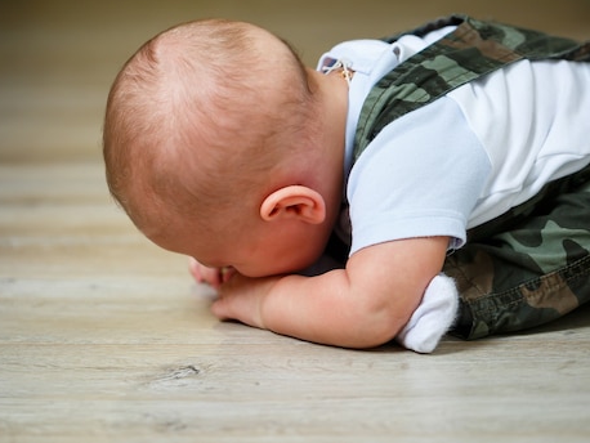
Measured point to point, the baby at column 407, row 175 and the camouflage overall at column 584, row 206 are 13.6 centimeters apart.
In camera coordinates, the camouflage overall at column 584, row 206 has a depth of 114.7 centimeters.
